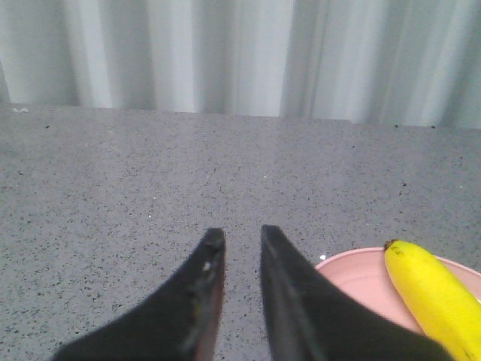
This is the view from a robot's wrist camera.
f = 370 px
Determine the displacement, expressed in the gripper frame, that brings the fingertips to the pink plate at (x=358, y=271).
right: 104 mm, down: 126 mm, forward: 171 mm
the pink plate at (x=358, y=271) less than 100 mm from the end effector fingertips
nope
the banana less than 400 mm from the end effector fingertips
yep
